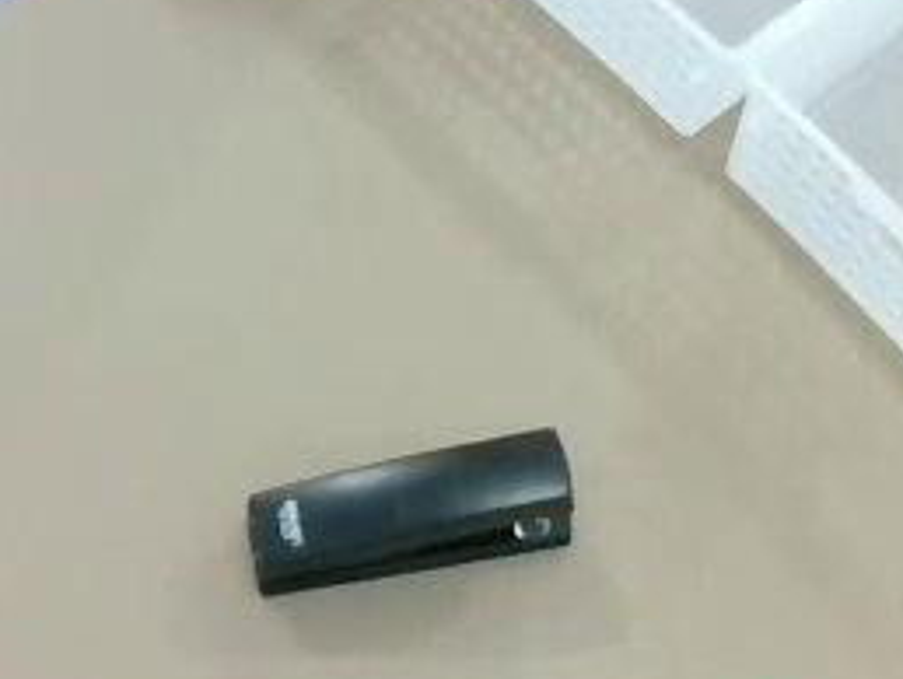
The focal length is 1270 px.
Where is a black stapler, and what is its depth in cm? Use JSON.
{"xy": [467, 502], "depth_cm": 43.3}
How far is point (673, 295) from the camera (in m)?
0.513
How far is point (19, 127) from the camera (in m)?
0.551
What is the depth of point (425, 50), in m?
0.561
